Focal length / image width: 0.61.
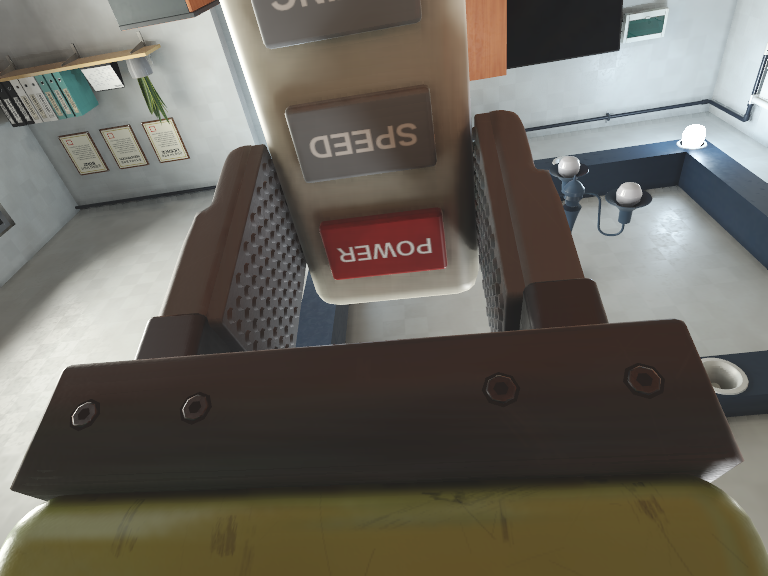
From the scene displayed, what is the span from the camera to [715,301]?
2.38 metres

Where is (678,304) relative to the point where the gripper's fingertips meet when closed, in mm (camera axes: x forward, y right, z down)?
(2271, 1490, 111)

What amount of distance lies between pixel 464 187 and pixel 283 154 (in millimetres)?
45

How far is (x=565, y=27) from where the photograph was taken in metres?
3.30

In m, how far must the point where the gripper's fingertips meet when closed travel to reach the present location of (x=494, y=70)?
3.47

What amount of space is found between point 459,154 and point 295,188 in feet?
0.13

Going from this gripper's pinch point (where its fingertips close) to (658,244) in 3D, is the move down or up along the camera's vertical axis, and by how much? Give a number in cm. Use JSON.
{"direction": "up", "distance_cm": 22.9}

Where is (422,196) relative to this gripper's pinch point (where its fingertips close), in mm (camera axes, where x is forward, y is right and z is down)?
(-11, 11, 5)

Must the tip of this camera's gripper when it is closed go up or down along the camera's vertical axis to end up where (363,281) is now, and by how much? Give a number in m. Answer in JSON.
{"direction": "down", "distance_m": 0.025}

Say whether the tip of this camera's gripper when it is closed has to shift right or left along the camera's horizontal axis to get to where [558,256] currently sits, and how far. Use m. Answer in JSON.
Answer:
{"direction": "right", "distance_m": 0.031}

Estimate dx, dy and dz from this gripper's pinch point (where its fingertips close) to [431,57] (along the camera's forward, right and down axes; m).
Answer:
(-0.031, 0.011, -0.020)

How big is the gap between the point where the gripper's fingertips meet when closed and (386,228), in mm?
15

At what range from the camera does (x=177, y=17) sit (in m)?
2.57

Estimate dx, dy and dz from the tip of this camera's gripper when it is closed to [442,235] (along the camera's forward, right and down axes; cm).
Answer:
(-0.7, 1.6, 1.4)

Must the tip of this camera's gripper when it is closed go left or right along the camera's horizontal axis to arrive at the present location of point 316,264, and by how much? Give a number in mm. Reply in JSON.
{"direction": "left", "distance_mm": 18}

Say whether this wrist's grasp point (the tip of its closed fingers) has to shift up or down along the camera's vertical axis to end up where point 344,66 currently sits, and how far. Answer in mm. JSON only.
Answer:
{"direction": "up", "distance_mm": 19}

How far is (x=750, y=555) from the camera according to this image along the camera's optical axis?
0.158ft

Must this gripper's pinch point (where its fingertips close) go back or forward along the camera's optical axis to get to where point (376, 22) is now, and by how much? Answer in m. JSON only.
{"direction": "back", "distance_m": 0.037}

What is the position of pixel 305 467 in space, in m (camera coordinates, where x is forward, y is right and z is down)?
(0.061, -0.010, 0.023)

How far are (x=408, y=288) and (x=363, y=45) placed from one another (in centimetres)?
6.5
